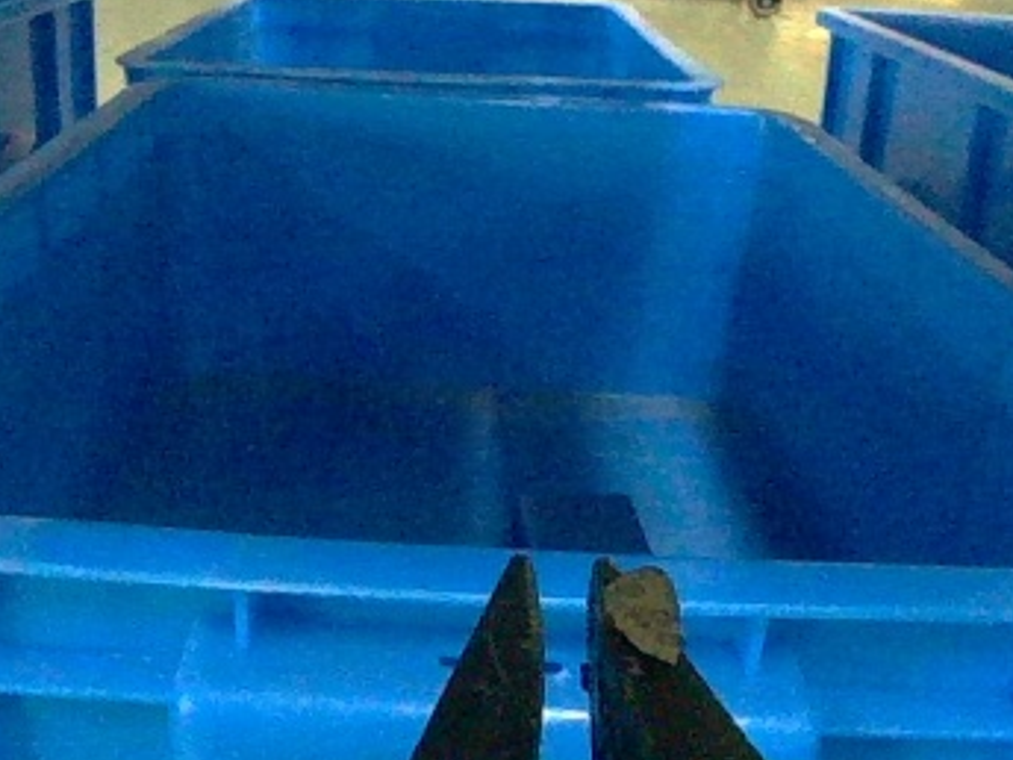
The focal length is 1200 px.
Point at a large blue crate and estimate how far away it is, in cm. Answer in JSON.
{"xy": [487, 45], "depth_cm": 99.3}
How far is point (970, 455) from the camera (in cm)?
34.8
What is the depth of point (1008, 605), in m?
0.186
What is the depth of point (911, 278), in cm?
40.0
